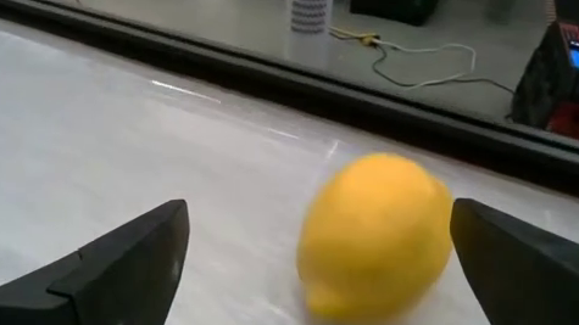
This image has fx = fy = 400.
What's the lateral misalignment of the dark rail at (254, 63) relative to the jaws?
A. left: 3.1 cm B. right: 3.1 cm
A
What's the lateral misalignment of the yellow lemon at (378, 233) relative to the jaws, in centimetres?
Right: 1.9 cm.
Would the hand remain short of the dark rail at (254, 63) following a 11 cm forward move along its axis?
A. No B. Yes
B
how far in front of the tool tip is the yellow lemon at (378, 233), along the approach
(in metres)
0.013 m.
